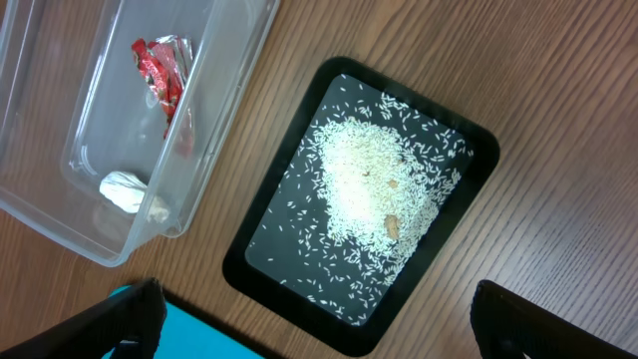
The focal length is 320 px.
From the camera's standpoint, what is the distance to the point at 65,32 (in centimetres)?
39.9

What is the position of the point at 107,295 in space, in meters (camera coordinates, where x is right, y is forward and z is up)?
(-0.292, 0.448, -0.165)

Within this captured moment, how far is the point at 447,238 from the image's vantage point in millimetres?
343

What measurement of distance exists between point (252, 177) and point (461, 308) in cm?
27.7

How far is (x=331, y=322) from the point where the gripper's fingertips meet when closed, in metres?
0.320

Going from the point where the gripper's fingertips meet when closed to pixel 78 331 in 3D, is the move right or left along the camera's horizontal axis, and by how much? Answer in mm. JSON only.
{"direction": "left", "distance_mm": 47}

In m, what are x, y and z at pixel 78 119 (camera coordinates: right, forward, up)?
(-0.301, 0.405, 0.075)

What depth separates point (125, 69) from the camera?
38.4 centimetres

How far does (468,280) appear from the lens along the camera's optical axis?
34.9 cm

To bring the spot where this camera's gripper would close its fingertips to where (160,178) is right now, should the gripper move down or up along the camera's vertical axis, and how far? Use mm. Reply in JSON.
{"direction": "up", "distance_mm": 35}

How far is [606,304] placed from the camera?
1.074 ft

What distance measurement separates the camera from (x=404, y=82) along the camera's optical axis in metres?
0.332

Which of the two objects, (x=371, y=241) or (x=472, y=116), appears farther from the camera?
(x=371, y=241)

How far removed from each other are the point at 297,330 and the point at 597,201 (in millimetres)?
352

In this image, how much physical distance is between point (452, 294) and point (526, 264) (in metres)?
0.082

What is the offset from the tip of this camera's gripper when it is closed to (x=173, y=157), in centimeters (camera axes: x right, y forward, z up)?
(-13.3, 20.7, 5.5)

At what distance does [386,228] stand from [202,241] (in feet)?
0.742

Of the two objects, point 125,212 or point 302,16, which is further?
point 125,212

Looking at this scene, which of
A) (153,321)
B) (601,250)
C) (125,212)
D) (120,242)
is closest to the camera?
(153,321)

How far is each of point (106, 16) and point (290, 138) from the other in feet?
0.847

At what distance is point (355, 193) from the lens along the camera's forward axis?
356 mm

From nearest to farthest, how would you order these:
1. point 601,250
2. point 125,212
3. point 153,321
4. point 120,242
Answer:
point 153,321
point 601,250
point 120,242
point 125,212

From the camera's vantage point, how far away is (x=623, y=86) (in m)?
0.296

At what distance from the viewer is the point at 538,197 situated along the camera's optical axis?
324mm

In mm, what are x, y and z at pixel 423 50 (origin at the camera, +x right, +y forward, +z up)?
(108, 324, 129)

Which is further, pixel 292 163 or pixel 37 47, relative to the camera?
pixel 37 47

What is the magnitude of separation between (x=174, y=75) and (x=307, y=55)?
0.478 feet
